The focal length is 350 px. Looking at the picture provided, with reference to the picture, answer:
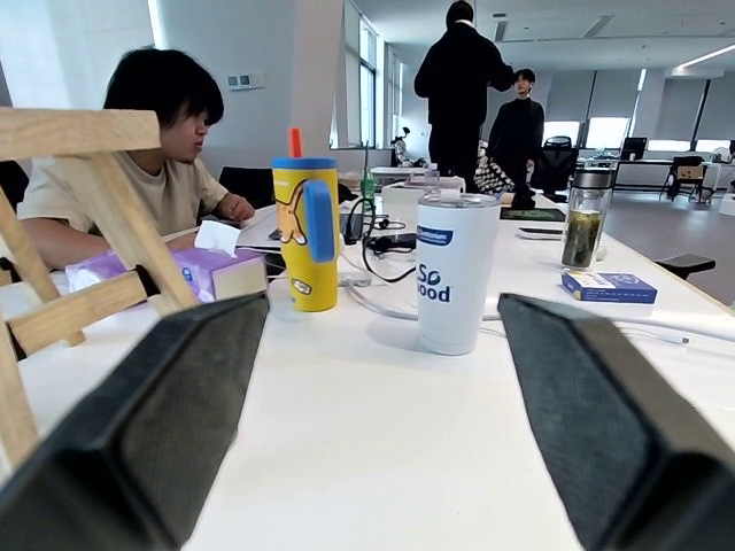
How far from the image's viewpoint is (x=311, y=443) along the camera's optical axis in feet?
0.883

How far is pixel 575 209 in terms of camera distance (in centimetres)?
62.4

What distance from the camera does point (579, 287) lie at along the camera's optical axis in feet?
1.725

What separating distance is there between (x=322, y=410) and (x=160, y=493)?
257 millimetres

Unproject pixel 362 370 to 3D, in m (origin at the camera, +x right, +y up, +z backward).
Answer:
(-0.011, -0.081, -0.361)

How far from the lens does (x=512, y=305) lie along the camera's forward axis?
3.51 inches

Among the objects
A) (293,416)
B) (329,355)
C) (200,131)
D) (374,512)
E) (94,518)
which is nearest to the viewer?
(94,518)

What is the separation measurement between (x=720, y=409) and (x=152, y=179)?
1113mm

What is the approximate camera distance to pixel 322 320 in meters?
0.472

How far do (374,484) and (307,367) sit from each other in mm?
157

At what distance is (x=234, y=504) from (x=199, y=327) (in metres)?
0.208

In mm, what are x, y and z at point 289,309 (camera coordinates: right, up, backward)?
(-122, -25, -510)

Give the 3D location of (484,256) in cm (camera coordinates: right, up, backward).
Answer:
(11.0, 3.5, -34.5)

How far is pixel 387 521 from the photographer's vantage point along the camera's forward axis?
0.696 feet

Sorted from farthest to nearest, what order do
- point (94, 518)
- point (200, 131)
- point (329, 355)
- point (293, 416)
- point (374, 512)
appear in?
point (200, 131)
point (329, 355)
point (293, 416)
point (374, 512)
point (94, 518)

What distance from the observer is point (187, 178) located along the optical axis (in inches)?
38.38

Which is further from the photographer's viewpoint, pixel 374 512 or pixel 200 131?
pixel 200 131

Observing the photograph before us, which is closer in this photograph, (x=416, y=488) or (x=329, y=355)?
(x=416, y=488)

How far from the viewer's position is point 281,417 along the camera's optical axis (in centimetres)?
29.7

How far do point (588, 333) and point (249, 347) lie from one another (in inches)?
2.96

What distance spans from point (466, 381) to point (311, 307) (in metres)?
0.245

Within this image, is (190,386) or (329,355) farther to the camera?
(329,355)

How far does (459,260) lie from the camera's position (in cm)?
33.9
